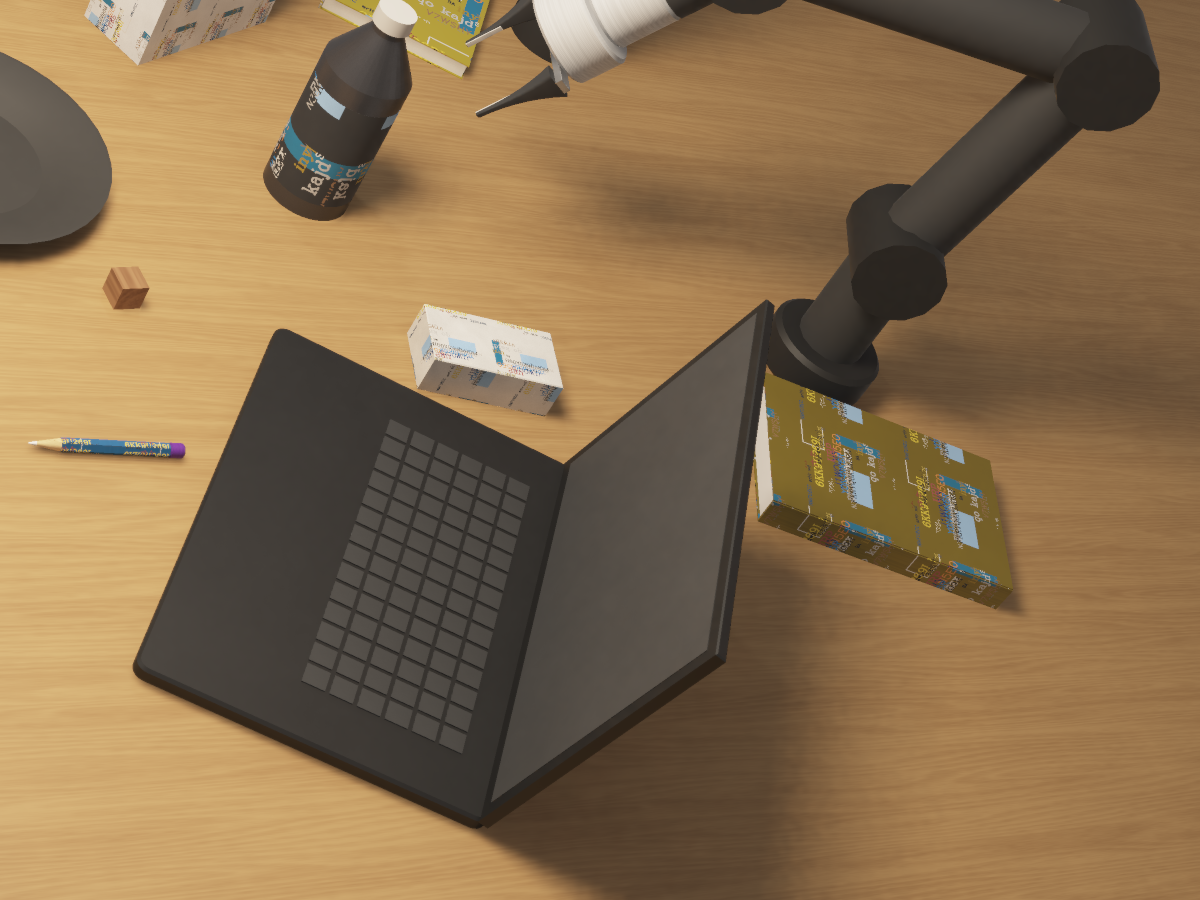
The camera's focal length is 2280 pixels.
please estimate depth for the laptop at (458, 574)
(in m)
approx. 1.54 m
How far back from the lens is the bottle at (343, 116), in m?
approx. 1.68 m
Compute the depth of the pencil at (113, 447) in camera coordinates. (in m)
approx. 1.47 m
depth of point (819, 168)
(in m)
approx. 2.16 m
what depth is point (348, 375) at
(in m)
approx. 1.62 m
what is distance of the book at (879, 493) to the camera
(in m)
approx. 1.81 m
